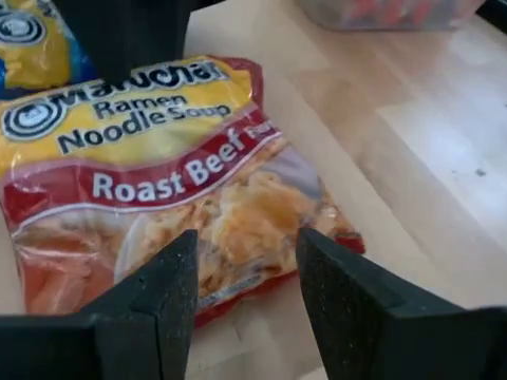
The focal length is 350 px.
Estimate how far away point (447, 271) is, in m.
0.151
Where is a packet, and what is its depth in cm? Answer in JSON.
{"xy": [134, 162], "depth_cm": 12.2}
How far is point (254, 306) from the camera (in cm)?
12.8
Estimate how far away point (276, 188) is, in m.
0.126
